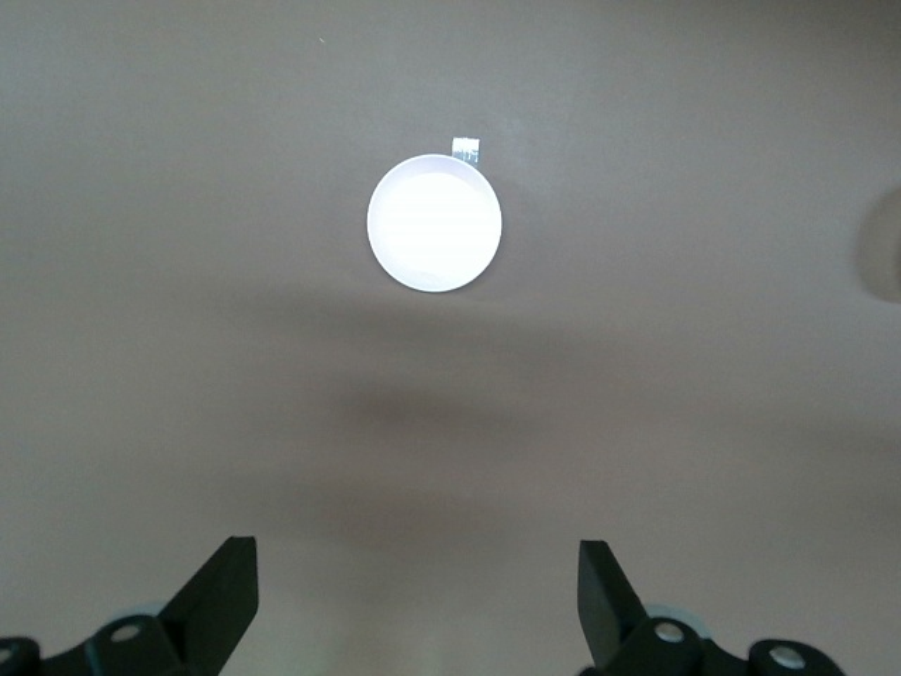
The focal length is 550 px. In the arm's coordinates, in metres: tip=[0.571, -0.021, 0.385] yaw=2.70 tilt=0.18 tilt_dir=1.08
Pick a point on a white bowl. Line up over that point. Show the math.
White bowl: at (434, 226)
Going straight down, the gripper lands at: (447, 303)
Error right in the picture: about -0.010 m
Error up in the picture: about 0.077 m
Picture right, in the arm's axes = (cos(yaw), sin(yaw)) = (cos(2.70), sin(2.70)) = (-0.904, 0.427)
Picture up, in the arm's axes = (-sin(yaw), cos(yaw)) = (-0.427, -0.904)
Move = error right * picture right + error up * picture up = -0.010 * (-0.904, 0.427) + 0.077 * (-0.427, -0.904) = (-0.024, -0.074) m
Target = tip + move = (0.571, -0.021) + (-0.024, -0.074) = (0.547, -0.095) m
Distance to move = sqrt((-0.024)^2 + (-0.074)^2) = 0.078 m
Lined up to begin with (within 0.02 m)? 0.078 >= 0.02, so no
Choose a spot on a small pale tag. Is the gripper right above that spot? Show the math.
Small pale tag: at (468, 147)
Going straight down, the gripper lands at: (447, 303)
Error right in the picture: about 0.023 m
Error up in the picture: about 0.148 m
Picture right, in the arm's axes = (cos(yaw), sin(yaw)) = (cos(2.70), sin(2.70)) = (-0.904, 0.427)
Picture up, in the arm's axes = (-sin(yaw), cos(yaw)) = (-0.427, -0.904)
Move = error right * picture right + error up * picture up = 0.023 * (-0.904, 0.427) + 0.148 * (-0.427, -0.904) = (-0.084, -0.124) m
Target = tip + move = (0.571, -0.021) + (-0.084, -0.124) = (0.487, -0.145) m
Distance to move = sqrt((-0.084)^2 + (-0.124)^2) = 0.150 m
Lined up (within 0.02 m)? 0.150 >= 0.02, so no
